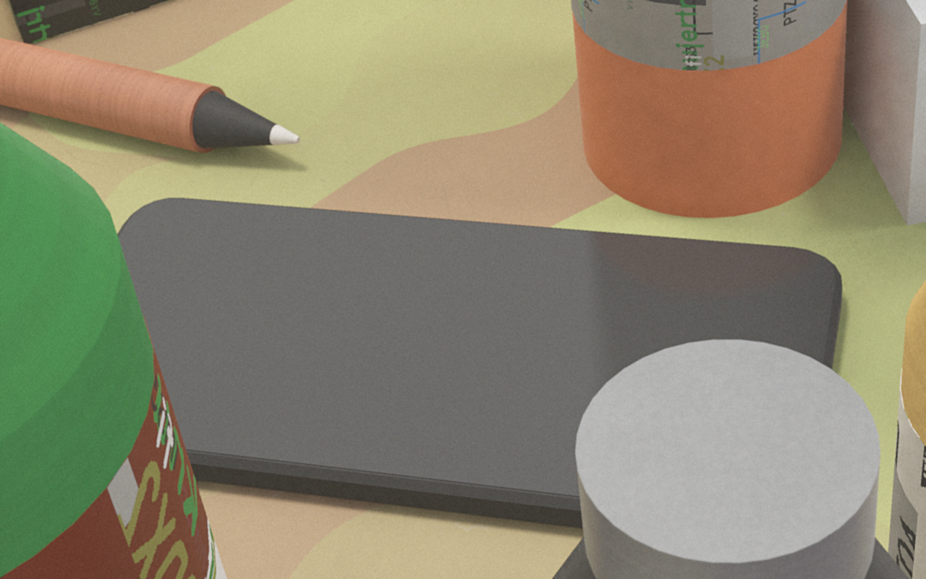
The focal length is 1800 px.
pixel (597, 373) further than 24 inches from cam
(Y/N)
N

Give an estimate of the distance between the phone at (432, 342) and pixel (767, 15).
3.7 inches

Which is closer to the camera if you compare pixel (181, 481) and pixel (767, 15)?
Pixel (181, 481)

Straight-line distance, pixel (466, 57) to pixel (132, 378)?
10.0 inches

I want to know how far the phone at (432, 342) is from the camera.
14.4 inches

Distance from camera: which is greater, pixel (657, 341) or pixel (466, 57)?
Pixel (466, 57)

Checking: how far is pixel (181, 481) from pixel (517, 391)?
5.1 inches

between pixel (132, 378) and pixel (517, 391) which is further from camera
Pixel (517, 391)

